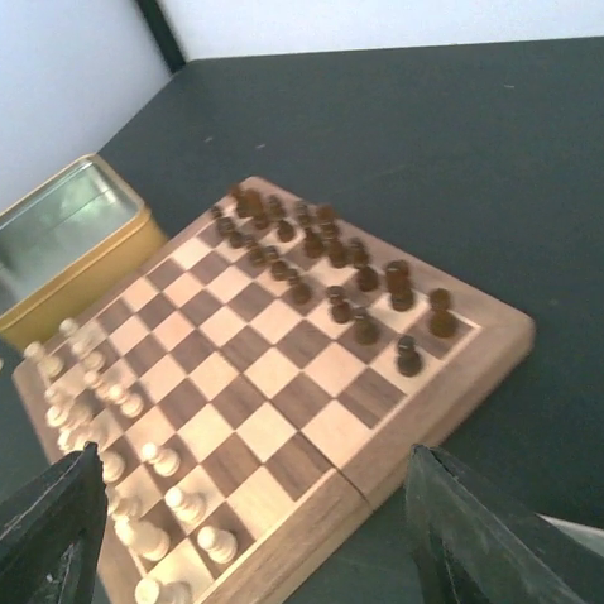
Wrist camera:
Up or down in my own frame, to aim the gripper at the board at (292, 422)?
down

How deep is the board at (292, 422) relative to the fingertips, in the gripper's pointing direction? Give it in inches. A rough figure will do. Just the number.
7

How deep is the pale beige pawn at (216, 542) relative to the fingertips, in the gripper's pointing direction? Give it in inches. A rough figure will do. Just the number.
4

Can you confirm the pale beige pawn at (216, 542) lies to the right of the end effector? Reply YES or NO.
NO

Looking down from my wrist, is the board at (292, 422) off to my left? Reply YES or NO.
NO

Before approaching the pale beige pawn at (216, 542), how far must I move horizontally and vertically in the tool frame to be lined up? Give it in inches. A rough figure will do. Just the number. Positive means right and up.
-1, -6

